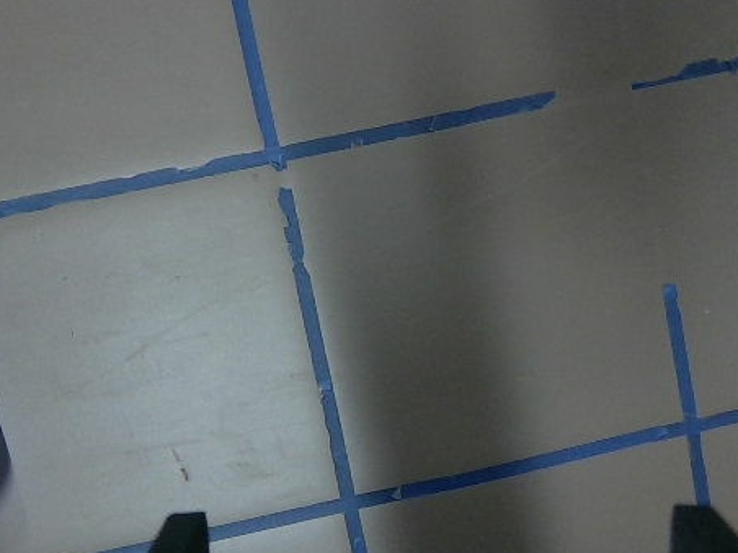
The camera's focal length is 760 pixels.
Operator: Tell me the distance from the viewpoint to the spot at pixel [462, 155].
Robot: about 480 millimeters
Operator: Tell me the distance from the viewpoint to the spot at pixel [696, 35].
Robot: about 471 millimeters
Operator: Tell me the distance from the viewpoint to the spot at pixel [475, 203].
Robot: about 488 millimeters
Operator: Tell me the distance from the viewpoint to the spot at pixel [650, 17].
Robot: about 467 millimeters
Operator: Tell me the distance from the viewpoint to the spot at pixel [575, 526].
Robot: about 548 millimeters
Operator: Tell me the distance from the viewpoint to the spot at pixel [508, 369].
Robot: about 516 millimeters
